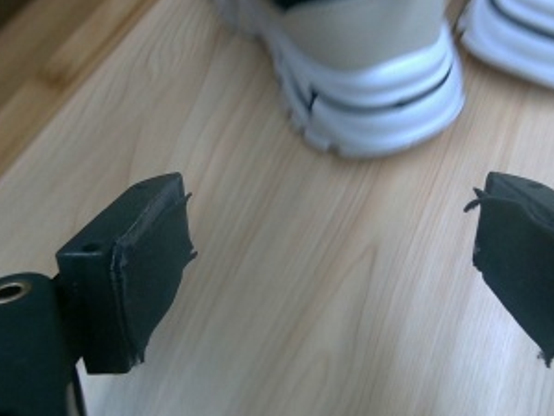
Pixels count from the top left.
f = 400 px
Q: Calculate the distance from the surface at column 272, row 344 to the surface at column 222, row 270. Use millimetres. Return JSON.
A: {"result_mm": 38}
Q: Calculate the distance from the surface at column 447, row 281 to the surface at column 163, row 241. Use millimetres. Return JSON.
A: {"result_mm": 122}
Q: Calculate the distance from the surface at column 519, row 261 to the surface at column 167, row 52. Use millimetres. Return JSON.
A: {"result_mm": 218}
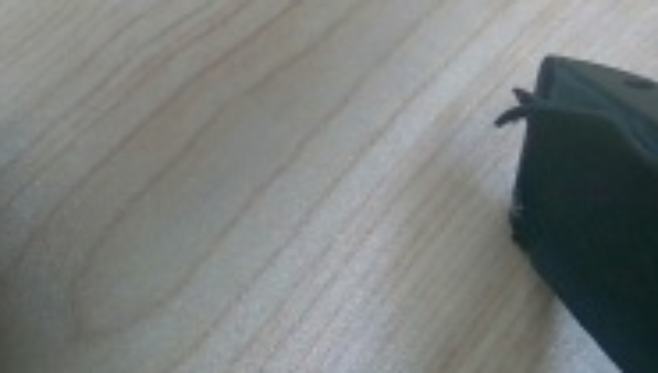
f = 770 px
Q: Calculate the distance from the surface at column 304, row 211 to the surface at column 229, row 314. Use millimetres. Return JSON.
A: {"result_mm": 18}
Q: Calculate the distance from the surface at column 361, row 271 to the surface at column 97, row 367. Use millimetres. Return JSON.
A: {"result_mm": 37}
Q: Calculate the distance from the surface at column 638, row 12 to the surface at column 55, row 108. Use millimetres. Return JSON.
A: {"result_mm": 91}
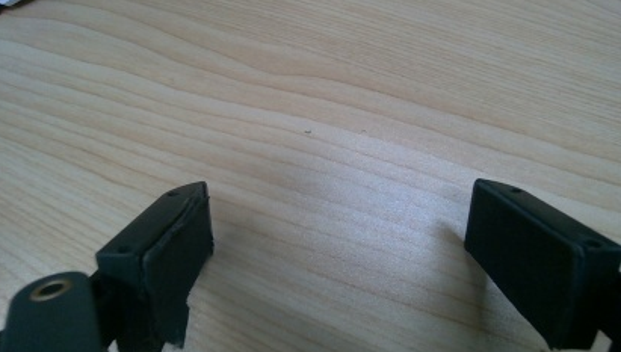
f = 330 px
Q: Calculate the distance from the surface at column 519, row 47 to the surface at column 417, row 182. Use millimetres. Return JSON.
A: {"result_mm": 87}
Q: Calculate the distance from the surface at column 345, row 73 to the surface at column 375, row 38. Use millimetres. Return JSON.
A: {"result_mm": 26}
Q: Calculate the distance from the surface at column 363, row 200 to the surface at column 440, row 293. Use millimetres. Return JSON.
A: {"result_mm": 36}
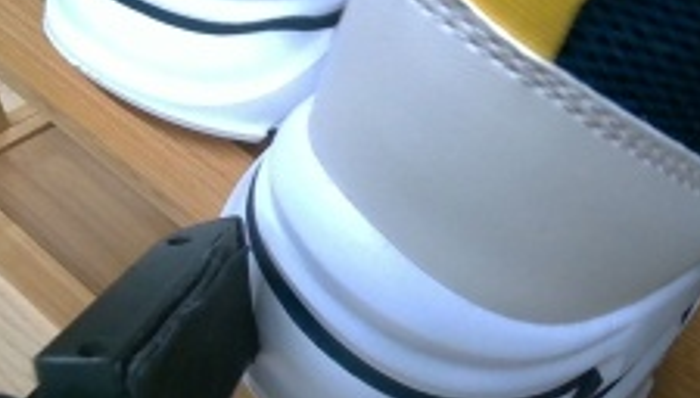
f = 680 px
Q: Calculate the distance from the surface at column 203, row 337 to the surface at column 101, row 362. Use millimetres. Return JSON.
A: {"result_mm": 16}
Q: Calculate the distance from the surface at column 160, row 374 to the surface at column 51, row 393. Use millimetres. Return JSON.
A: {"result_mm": 10}
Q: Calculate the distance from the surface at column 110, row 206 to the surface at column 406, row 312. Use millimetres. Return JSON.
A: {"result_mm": 306}
